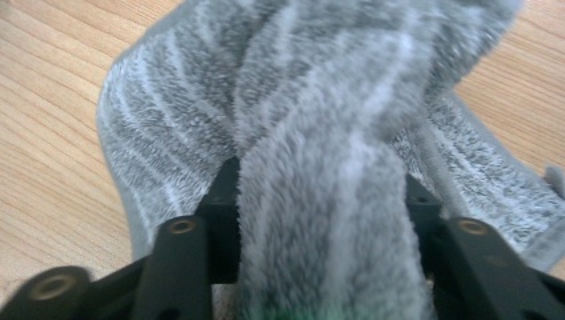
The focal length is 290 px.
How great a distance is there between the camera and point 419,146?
9.9 cm

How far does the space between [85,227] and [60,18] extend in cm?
11.5

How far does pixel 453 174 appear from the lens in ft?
0.331

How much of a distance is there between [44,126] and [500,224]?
0.196 m

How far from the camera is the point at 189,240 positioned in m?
0.065

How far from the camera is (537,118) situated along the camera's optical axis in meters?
0.129

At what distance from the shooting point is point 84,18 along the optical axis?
15.4cm

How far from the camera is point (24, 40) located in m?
0.151

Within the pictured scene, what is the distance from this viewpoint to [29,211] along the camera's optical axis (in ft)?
0.417

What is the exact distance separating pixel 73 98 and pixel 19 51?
44 millimetres

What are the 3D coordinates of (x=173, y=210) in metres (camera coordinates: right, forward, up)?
(-0.037, 0.098, -0.017)

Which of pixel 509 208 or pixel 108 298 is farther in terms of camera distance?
pixel 509 208

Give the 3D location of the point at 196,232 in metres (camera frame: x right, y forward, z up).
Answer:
(-0.020, 0.068, -0.017)

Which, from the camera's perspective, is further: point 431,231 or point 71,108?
point 71,108

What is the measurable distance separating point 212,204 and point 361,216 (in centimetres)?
3.7

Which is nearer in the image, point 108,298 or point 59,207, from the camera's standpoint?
point 108,298

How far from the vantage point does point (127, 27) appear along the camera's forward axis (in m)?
0.151

